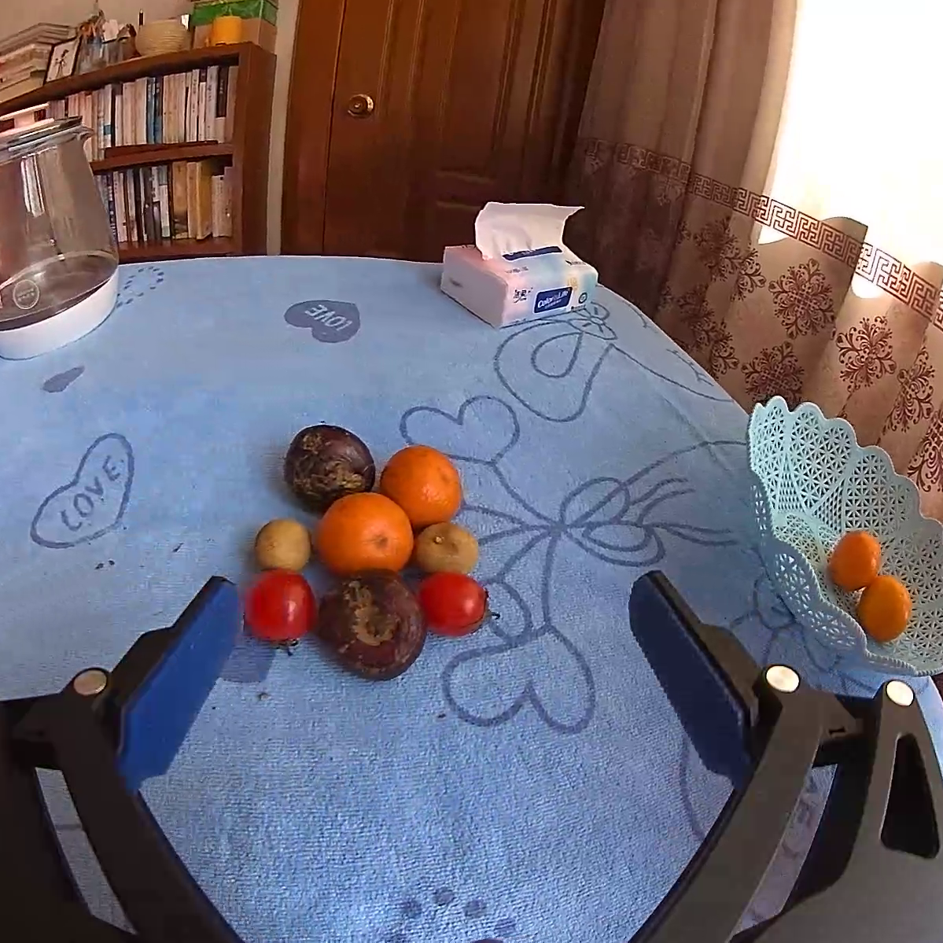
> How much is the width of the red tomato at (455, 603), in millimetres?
roughly 25 millimetres
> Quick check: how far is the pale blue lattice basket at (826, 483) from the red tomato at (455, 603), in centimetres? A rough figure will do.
roughly 31 centimetres
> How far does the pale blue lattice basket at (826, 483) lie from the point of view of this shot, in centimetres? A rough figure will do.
roughly 28 centimetres
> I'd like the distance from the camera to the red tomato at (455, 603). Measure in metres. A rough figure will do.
roughly 0.18 metres
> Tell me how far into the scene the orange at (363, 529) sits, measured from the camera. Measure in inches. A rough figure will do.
roughly 7 inches
